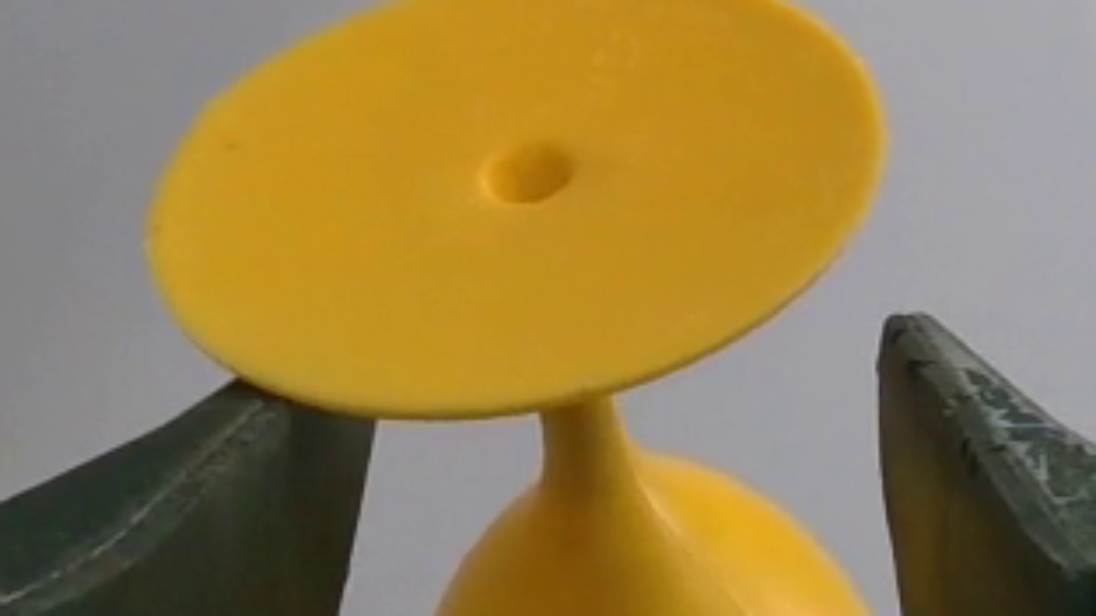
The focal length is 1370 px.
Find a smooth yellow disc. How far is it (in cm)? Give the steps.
Location: (509, 194)
Edge pixels: (160, 282), (877, 103)
Size in the image = √((877 - 160)² + (282 - 103)²) = 739 px
True size ≈ 7.2 cm
Distance from the camera = focal length × true size / size in the image = 1370 × 7.2 / 739 = 13.3 cm
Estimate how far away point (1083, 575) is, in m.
0.079
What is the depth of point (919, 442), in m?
0.121
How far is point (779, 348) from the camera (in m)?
0.696
